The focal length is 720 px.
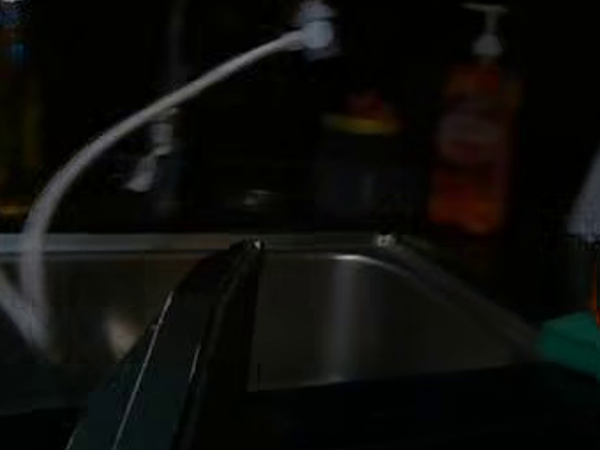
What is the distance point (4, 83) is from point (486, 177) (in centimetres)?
53.2

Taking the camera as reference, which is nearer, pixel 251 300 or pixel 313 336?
pixel 251 300

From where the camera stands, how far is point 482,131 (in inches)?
32.36

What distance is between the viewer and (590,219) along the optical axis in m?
0.87

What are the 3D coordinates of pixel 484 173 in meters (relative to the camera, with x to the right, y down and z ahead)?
(0.217, -0.062, 0.833)

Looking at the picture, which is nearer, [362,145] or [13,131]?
[13,131]

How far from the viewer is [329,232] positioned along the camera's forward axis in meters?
0.87

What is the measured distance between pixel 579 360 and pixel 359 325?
35.8 centimetres

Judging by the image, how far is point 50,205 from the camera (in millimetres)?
636

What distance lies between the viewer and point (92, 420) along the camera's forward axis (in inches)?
2.96

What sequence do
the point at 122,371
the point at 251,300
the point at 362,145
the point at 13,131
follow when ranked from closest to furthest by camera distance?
the point at 122,371 < the point at 251,300 < the point at 13,131 < the point at 362,145

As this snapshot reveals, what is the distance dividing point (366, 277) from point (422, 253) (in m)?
0.07

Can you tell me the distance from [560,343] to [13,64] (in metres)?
0.58

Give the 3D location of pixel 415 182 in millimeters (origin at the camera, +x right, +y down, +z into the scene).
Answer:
(147, -57, 914)

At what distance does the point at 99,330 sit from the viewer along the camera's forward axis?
2.594 feet

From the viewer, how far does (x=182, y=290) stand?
0.09 m

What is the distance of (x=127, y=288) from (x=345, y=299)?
23.9 cm

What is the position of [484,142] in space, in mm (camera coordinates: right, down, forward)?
(215, -99, 823)

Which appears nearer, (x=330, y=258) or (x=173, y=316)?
(x=173, y=316)

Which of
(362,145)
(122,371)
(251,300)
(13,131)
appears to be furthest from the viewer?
(362,145)

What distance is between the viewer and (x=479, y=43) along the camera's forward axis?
0.82 metres

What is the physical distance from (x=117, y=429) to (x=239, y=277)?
2.8 cm

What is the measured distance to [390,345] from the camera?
79.9 centimetres
